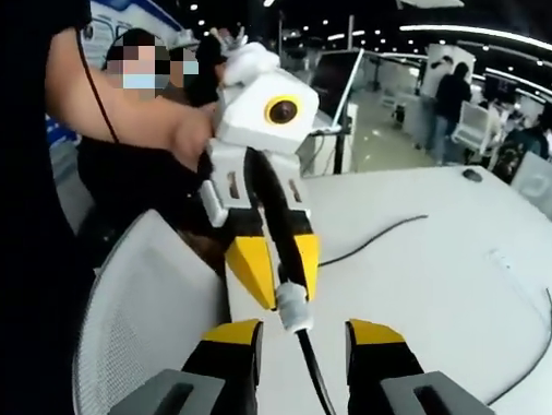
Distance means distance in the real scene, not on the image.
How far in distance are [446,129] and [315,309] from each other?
10.424ft

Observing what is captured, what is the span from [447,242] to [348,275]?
0.271 metres

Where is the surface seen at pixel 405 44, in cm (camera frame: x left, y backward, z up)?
(-252.6, -326.0, 336.0)

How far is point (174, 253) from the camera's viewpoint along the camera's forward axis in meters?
0.333

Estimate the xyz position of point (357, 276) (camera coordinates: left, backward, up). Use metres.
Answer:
(-0.141, -0.374, -0.122)

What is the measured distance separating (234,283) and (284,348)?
0.145 meters

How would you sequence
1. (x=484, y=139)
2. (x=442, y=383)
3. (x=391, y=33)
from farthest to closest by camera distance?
1. (x=391, y=33)
2. (x=484, y=139)
3. (x=442, y=383)

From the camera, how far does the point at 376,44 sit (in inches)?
141.79

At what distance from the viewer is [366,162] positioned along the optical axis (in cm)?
265.6

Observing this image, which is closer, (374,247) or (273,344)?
(273,344)

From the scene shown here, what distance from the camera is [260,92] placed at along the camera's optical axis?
14.1 centimetres

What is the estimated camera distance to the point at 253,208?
0.148 m

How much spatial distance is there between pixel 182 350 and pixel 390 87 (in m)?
5.007

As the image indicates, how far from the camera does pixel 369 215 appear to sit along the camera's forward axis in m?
0.518

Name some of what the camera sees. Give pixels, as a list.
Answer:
- black cable (318, 384)

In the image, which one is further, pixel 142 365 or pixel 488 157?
pixel 488 157

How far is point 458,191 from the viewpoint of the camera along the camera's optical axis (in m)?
0.606

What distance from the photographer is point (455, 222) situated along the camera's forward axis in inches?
18.74
